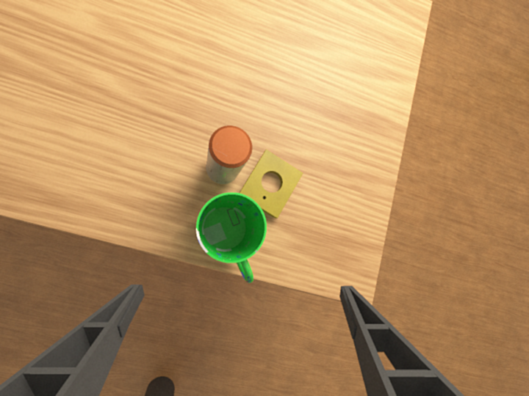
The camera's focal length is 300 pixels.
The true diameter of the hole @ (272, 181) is 3.6 centimeters.
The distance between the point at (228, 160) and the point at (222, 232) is 15.7 centimeters.
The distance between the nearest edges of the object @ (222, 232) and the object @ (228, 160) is 2.7 centimeters.
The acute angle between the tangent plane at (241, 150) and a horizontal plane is 0 deg.
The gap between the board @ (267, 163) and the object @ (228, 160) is 1.7 centimeters.
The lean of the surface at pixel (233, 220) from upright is 90 deg.
